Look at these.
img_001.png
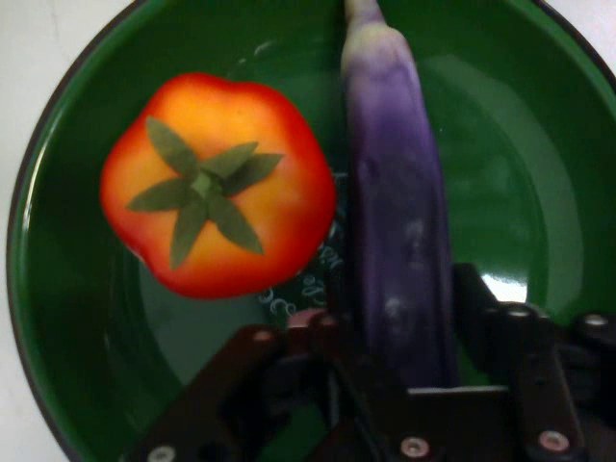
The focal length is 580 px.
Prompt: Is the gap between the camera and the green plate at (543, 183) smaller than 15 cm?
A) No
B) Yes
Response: A) No

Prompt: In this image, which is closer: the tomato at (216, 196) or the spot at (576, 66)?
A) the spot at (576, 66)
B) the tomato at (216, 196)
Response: B) the tomato at (216, 196)

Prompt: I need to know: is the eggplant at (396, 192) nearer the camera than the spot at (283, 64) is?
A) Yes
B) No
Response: A) Yes

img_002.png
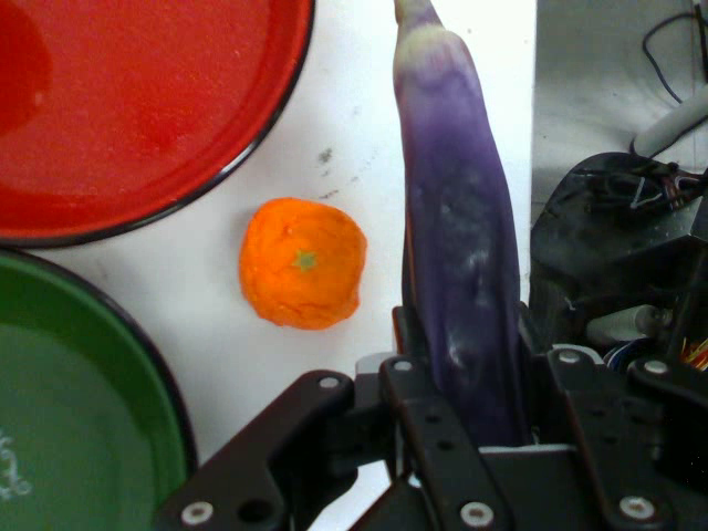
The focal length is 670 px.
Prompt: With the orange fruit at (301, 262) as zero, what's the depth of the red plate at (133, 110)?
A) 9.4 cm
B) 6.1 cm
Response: B) 6.1 cm

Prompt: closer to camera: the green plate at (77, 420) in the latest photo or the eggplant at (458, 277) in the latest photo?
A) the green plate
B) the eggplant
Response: B) the eggplant

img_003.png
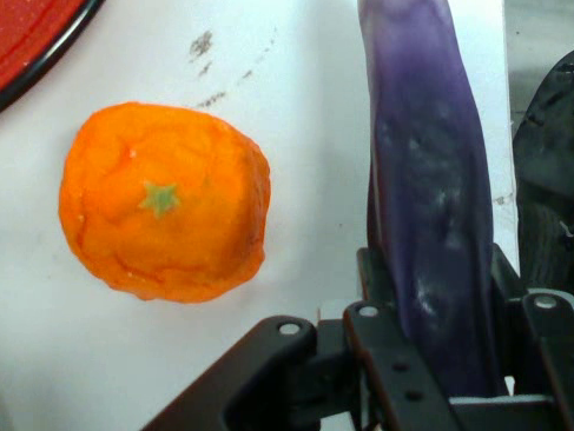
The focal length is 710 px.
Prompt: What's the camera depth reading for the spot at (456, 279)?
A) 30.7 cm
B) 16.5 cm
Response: B) 16.5 cm

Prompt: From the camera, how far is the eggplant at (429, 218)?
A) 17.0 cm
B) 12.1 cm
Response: A) 17.0 cm

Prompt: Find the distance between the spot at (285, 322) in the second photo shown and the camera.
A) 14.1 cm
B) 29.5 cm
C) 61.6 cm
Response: B) 29.5 cm

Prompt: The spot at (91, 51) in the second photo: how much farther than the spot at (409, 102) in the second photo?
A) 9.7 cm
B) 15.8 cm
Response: B) 15.8 cm

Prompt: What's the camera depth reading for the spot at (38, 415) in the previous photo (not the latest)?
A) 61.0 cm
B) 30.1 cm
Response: B) 30.1 cm

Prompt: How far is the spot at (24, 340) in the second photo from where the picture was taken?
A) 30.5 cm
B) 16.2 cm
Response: A) 30.5 cm

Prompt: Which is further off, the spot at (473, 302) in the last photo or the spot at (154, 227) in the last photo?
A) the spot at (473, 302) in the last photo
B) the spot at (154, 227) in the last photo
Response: B) the spot at (154, 227) in the last photo

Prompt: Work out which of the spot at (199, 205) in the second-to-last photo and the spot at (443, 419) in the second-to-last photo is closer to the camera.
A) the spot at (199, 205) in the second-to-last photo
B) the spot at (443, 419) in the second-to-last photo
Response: B) the spot at (443, 419) in the second-to-last photo

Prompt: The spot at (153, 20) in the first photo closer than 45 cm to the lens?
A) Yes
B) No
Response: A) Yes

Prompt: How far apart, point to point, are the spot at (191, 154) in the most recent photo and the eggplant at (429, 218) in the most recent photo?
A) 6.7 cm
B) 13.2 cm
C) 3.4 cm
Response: A) 6.7 cm

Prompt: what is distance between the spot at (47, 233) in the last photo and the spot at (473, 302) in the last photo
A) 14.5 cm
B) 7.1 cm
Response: A) 14.5 cm

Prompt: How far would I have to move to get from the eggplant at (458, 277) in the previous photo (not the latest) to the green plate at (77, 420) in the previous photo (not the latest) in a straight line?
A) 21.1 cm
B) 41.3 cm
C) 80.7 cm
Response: A) 21.1 cm

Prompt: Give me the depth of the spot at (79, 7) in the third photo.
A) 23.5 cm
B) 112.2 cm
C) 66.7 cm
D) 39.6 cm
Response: A) 23.5 cm

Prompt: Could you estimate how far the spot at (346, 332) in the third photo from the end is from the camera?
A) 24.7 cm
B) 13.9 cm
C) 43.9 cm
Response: B) 13.9 cm

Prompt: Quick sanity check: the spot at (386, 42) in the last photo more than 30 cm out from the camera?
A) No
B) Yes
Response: A) No

